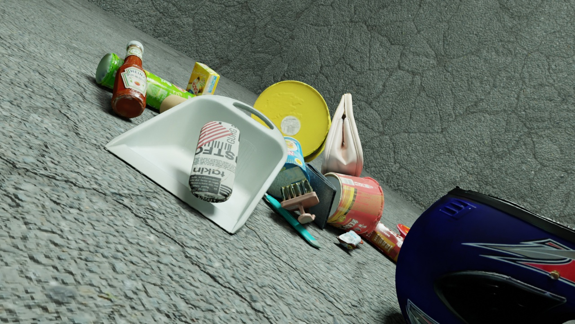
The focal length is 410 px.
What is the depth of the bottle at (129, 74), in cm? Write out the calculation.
Edges: (133, 40), (127, 118)
True span across the view ≈ 15.0 cm
Apparent span = √((133 − 127)² + (118 − 40)²) = 78 px
Depth = focal length × true span ÷ apparent span = 410 × 15.0 ÷ 78 = 78.8 cm
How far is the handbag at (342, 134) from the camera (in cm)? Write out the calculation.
Edges: (350, 93), (339, 172)
True span across the view ≈ 19.9 cm
Apparent span = √((350 − 339)² + (172 − 93)²) = 80 px
Depth = focal length × true span ÷ apparent span = 410 × 19.9 ÷ 80 = 102.0 cm
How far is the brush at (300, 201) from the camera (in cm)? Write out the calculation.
Edges: (303, 179), (303, 224)
True span across the view ≈ 8.4 cm
Apparent span = 224 − 179 = 45 px
Depth = focal length × true span ÷ apparent span = 410 × 8.4 ÷ 45 = 76.5 cm
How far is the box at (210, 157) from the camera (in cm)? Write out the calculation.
Edges: (222, 121), (207, 201)
True span across the view ≈ 11.9 cm
Apparent span = √((222 − 207)² + (201 − 121)²) = 81 px
Depth = focal length × true span ÷ apparent span = 410 × 11.9 ÷ 81 = 60.2 cm
